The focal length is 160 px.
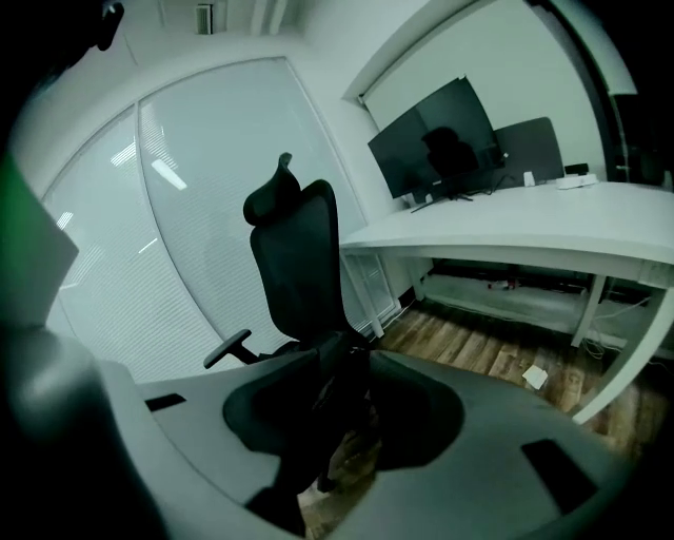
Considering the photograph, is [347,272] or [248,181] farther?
[347,272]

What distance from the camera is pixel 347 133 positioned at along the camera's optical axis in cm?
98.7

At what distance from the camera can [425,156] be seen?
620 mm

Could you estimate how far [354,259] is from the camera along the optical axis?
1.078 meters

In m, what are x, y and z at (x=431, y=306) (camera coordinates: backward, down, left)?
(-1.191, 0.294, -0.752)

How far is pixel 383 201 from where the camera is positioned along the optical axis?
1161 millimetres

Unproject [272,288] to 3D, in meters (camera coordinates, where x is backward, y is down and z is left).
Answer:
(-0.695, 0.082, 0.306)

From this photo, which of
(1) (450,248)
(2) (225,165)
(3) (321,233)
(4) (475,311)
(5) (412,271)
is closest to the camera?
(1) (450,248)

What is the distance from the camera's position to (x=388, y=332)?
1.176 metres

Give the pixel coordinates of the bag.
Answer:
[340, 372]

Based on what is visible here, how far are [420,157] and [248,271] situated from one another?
108.9 cm

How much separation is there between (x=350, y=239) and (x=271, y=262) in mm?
397

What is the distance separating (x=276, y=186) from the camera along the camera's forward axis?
0.556 metres

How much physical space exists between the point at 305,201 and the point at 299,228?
0.291 feet

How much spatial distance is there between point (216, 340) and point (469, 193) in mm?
1594

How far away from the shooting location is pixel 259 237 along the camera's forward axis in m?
0.689

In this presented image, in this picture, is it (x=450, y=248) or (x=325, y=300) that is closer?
(x=450, y=248)

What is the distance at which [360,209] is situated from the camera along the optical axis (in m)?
1.111
